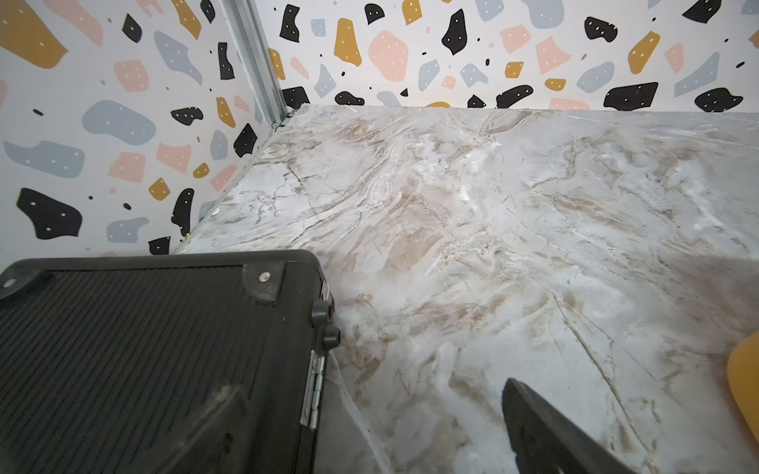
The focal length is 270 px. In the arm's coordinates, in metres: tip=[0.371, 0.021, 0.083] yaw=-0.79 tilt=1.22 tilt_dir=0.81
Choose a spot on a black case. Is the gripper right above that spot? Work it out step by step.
Black case: pixel (162, 358)
Spot straight below the gripper: (384, 438)
Offset right in the picture: about -0.099 m
Offset up in the picture: about 0.021 m
Picture right, in the arm's axes = (cos(yaw), sin(yaw)) = (cos(-0.79), sin(-0.79)) = (0.704, -0.710)
Picture up, in the arm's axes = (-sin(yaw), cos(yaw)) = (0.710, 0.704)
Move = offset right * picture right + offset up * picture up = -0.099 * (0.704, -0.710) + 0.021 * (0.710, 0.704) = (-0.055, 0.085) m
New position = tip + move = (0.371, 0.021) + (-0.055, 0.085) = (0.316, 0.106) m
Distance to move = sqrt((-0.055)^2 + 0.085^2) = 0.101 m
Lined up (within 0.02 m)? 0.101 >= 0.02, so no
